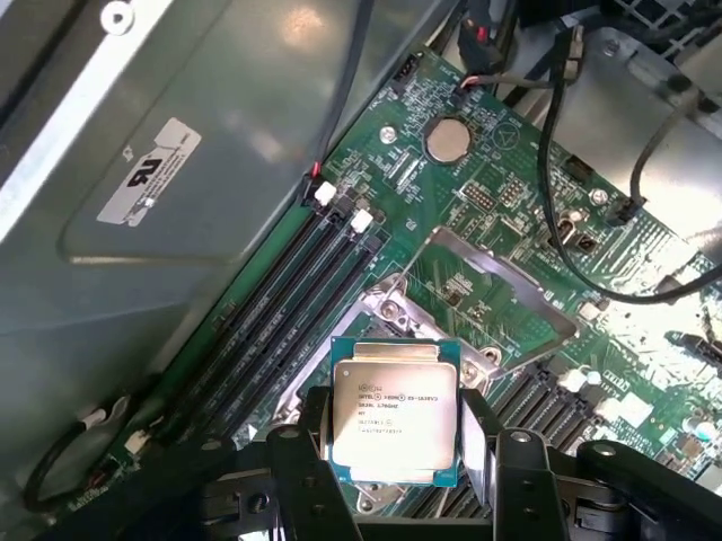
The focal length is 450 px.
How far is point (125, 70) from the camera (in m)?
0.066
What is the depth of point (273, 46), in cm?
11.7
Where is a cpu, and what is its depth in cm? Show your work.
Location: (396, 413)
Endpoints: (390, 483), (395, 340)
Size in pixels = √((395 − 390)² + (483 − 340)²) = 143 px
Real size ≈ 4.5 cm
Distance from the camera = focal length × real size / size in pixels = 450 × 4.5 / 143 = 14.2 cm
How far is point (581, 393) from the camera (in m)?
0.192
